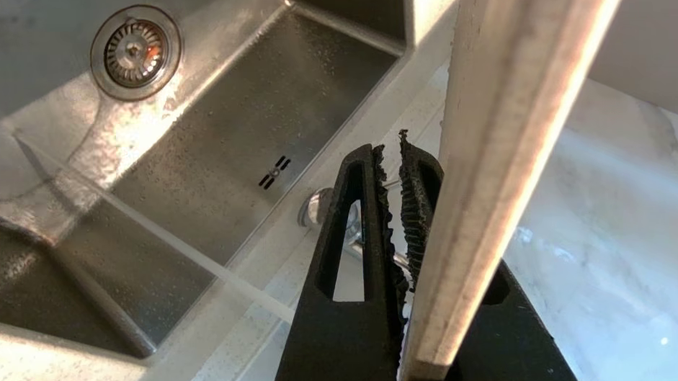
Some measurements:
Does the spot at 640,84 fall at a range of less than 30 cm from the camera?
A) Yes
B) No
B
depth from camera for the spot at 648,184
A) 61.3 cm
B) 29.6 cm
A
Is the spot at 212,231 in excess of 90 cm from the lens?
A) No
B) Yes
A
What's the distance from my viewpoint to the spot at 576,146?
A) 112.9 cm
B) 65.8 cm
B
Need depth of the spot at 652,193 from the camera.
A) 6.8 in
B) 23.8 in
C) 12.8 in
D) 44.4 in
B
